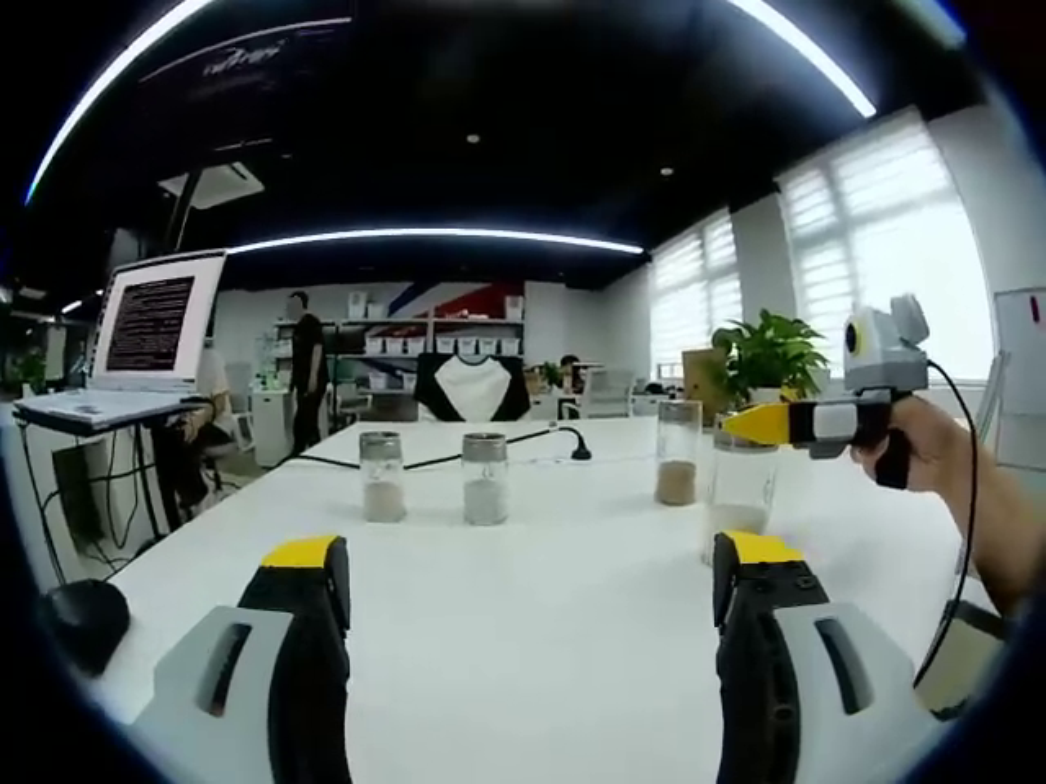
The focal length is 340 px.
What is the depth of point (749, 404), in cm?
85.3
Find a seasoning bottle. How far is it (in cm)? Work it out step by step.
Position in the image: (484, 456)
Edge pixels: (463, 479), (505, 478)
Apparent size = √((505 − 463)² + (479 − 478)²) = 42 px
Real size ≈ 4.1 cm
Distance from the camera = focal length × real size ÷ apparent size = 340 × 4.1 ÷ 42 = 33.2 cm
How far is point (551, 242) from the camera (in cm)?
429.1
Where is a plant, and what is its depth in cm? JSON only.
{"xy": [775, 355], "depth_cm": 76.8}
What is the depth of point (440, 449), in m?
0.68
